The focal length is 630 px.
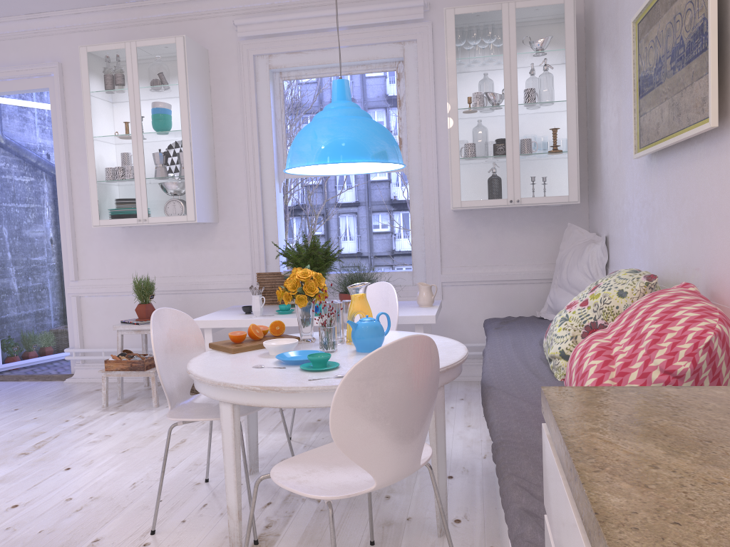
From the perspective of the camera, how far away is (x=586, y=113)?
4.38 m

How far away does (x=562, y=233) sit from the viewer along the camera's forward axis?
14.7 feet

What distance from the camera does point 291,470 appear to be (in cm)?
183

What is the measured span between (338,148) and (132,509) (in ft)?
5.73

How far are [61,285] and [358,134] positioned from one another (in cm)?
450

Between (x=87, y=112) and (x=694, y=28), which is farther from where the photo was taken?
(x=87, y=112)

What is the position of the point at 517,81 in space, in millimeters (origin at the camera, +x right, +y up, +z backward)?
(978, 1234, -4061)

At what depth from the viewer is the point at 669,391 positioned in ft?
3.38

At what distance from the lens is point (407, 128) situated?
4631mm

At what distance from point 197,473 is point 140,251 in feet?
8.15

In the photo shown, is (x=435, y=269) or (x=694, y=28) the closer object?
(x=694, y=28)

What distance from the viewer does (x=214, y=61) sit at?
480cm

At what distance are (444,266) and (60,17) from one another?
3.56 metres

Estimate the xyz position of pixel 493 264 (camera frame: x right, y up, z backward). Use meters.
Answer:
(0.93, 0.06, -4.57)

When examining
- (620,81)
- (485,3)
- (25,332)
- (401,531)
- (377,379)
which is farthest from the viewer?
(25,332)

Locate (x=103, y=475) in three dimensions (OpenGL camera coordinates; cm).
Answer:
(-126, -98, -306)

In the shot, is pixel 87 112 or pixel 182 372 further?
pixel 87 112

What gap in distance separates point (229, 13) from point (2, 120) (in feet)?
8.03

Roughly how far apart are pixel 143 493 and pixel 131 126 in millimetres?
2743

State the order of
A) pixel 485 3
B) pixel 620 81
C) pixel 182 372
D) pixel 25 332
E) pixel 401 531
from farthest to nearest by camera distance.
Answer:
pixel 25 332 > pixel 485 3 > pixel 620 81 > pixel 182 372 > pixel 401 531

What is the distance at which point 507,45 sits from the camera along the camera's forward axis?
13.3 ft

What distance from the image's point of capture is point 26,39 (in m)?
5.05

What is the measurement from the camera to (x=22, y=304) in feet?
18.9
